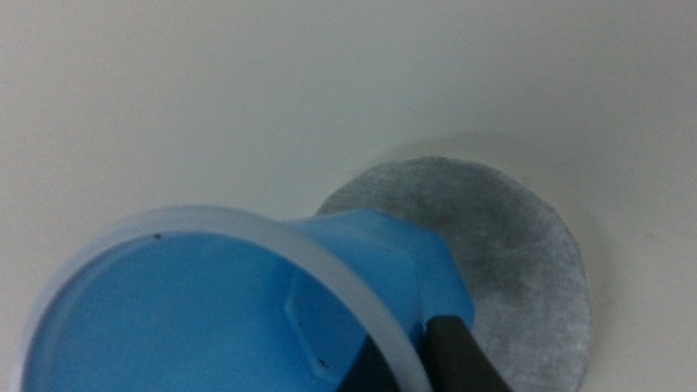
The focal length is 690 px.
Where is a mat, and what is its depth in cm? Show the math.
Pixel: (516, 252)
Edges: (384, 163), (588, 352)
Apparent size = sqrt((588 - 384)**2 + (352 - 163)**2) = 278 px
Physical size ~ 7.7 cm
Distance from the camera = focal length * physical size / apparent size = 690 * 7.7 / 278 = 19.1 cm
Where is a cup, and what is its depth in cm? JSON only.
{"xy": [195, 343], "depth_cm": 14.9}
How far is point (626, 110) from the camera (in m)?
0.192
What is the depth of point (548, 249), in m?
0.189
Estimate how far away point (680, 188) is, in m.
0.187
